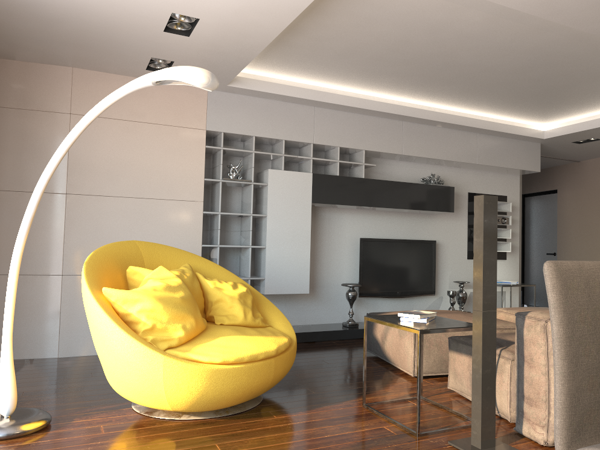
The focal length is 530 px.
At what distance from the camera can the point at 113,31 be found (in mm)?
3965

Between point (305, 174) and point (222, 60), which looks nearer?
point (222, 60)

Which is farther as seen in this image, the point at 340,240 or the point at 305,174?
the point at 340,240

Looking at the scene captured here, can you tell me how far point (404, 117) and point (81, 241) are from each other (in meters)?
3.56

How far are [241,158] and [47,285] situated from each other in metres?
2.18

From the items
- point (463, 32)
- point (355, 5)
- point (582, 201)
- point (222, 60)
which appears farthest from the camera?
point (582, 201)

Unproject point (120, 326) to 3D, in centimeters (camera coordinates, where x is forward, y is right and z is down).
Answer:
(282, -91, 51)

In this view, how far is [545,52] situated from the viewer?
14.1ft

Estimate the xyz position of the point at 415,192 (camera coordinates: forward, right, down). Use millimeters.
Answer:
(6193, 1369, -390)

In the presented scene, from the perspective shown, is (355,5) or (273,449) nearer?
(273,449)

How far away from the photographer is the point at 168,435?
283 centimetres

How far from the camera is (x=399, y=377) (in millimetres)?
4045

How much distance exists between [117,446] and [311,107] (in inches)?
155

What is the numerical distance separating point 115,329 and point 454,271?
5021mm

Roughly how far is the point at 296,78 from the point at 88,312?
3306 millimetres

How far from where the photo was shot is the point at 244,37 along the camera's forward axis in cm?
393

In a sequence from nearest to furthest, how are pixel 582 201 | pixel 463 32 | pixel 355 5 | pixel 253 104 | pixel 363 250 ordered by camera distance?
pixel 355 5, pixel 463 32, pixel 253 104, pixel 363 250, pixel 582 201

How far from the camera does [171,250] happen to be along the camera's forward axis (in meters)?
3.98

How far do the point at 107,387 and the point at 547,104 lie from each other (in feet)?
17.1

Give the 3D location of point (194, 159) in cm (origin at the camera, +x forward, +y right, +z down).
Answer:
(522, -100, -63)

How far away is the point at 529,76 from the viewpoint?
16.1ft

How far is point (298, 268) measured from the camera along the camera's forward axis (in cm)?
559

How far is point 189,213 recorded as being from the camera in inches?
204
